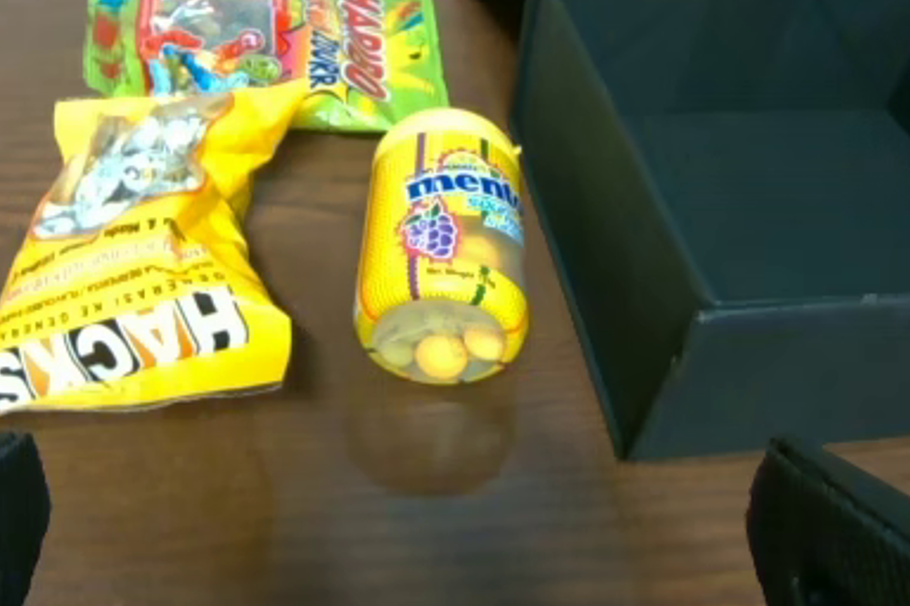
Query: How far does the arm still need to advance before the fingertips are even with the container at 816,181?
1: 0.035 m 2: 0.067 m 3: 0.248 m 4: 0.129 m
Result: 3
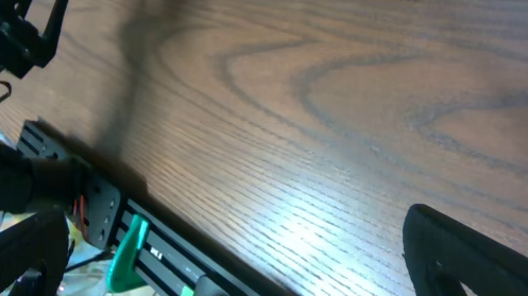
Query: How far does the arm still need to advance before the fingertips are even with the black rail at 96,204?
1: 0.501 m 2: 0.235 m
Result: 2
